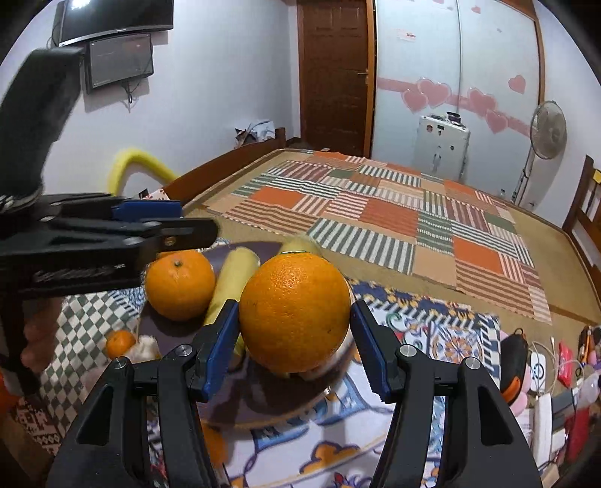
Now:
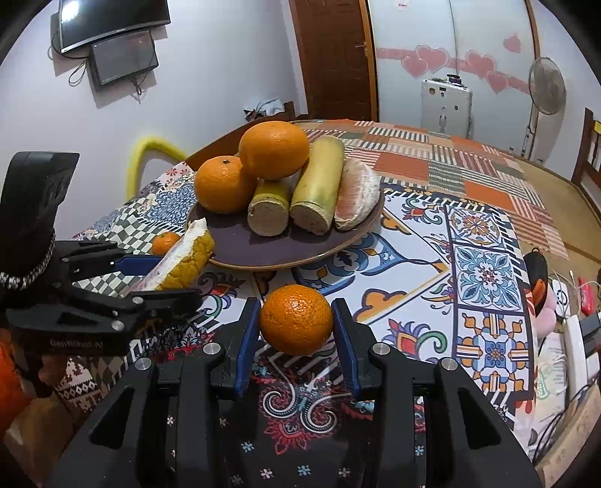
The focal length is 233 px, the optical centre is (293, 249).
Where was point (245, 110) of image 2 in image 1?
[236, 129]
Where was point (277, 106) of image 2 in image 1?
[269, 128]
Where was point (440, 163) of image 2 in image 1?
[430, 214]
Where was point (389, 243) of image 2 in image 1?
[354, 383]
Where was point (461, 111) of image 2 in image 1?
[456, 152]
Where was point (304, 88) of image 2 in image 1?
[299, 110]
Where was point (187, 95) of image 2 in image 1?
[179, 108]
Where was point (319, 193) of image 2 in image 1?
hidden
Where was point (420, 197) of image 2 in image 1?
[403, 312]
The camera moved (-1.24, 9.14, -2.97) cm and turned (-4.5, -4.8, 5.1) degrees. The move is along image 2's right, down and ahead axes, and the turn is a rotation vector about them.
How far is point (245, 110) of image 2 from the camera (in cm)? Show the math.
Same point in image 1: (236, 129)
Lens distortion: too large to triangulate
Estimated depth ≈ 170.1 cm
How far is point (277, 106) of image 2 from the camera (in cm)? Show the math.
Same point in image 1: (269, 128)
Lens distortion: too large to triangulate
Estimated depth ≈ 169.2 cm
